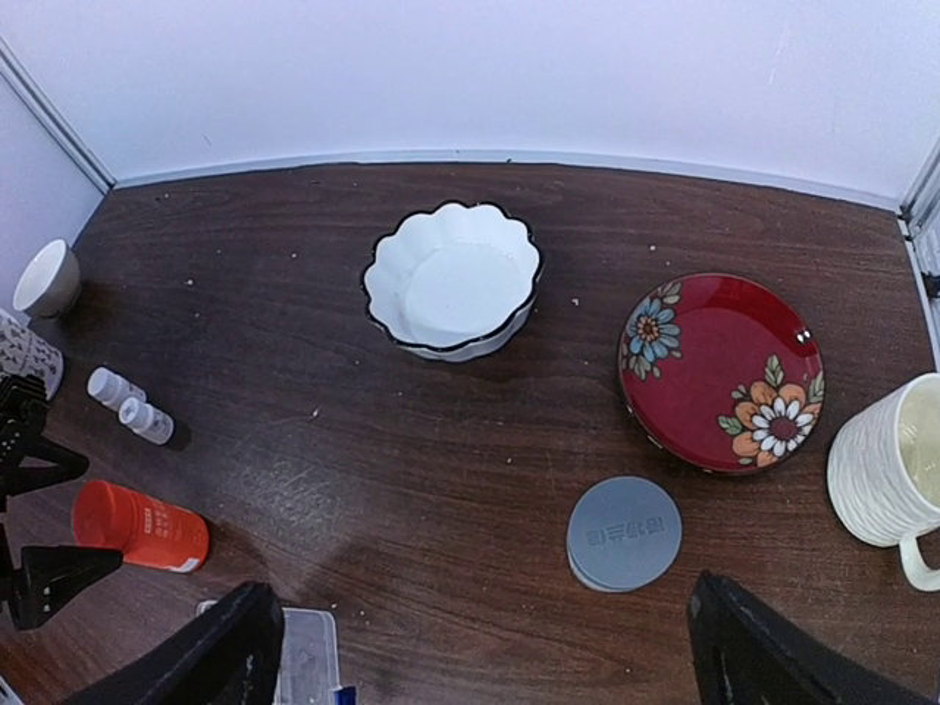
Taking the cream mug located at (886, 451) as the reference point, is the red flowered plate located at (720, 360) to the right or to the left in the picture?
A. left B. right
A
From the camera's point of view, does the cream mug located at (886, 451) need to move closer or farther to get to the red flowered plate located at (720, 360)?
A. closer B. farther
B
